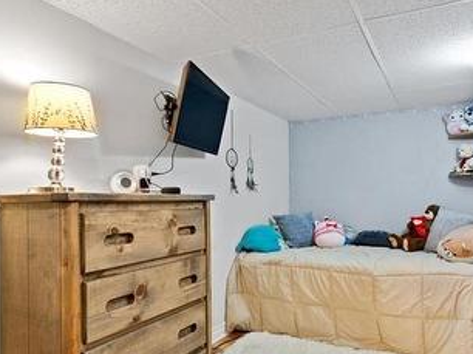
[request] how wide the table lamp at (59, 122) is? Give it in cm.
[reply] 27.7 cm
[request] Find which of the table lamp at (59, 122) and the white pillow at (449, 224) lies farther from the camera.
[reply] the white pillow
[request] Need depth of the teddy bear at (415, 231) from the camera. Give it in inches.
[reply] 139.5 in
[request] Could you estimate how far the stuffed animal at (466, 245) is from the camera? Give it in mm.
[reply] 2879 mm
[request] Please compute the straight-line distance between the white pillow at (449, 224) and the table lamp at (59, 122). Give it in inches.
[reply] 107.9 in
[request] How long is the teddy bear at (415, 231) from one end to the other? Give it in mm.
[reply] 484 mm
